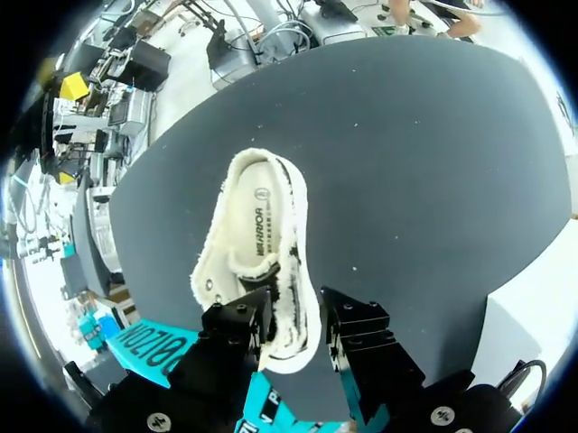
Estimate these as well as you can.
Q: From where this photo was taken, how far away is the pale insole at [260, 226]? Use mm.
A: I'd estimate 185 millimeters.
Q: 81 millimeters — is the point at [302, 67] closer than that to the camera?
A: no
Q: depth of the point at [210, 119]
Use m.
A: 0.224 meters from the camera.
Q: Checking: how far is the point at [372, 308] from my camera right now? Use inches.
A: I'd say 3.2 inches.
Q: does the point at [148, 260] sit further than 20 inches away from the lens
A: no
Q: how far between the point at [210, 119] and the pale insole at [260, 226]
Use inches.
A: Estimated: 7.0 inches.
